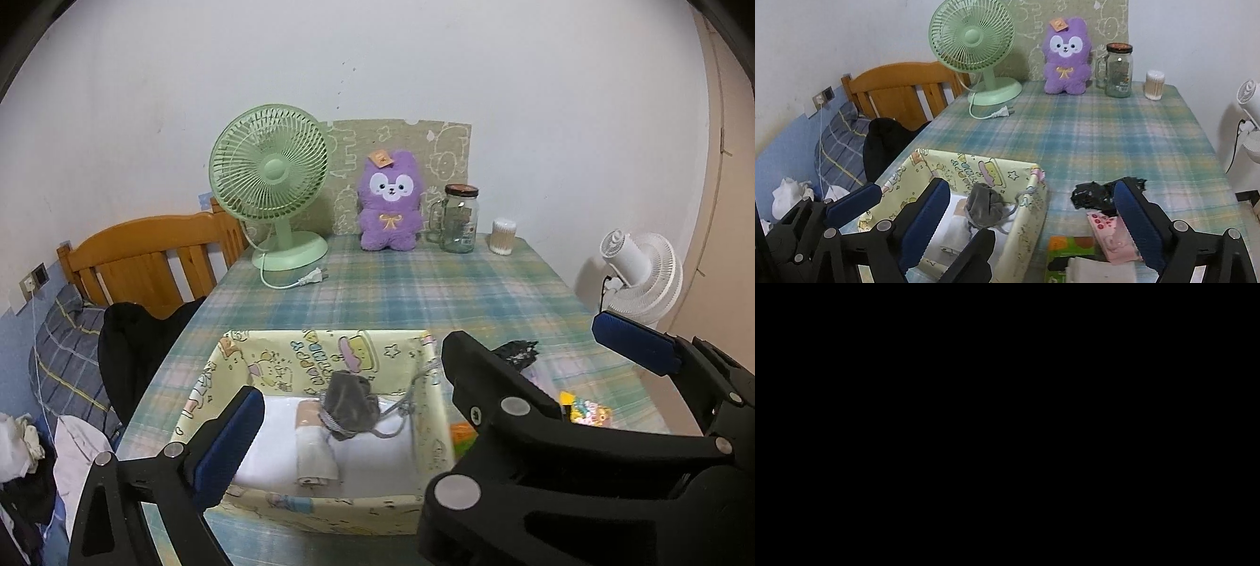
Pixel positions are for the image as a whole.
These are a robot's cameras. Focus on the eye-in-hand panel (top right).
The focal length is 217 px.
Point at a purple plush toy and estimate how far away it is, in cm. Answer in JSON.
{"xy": [1067, 59], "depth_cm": 56.1}
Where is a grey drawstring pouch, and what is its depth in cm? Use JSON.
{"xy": [984, 207], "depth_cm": 24.7}
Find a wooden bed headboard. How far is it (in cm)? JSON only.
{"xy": [903, 87], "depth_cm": 85.5}
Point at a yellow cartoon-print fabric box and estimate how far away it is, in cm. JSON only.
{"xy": [1030, 230], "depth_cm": 21.0}
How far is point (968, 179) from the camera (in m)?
0.291
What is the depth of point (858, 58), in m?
0.864
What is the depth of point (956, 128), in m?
0.528
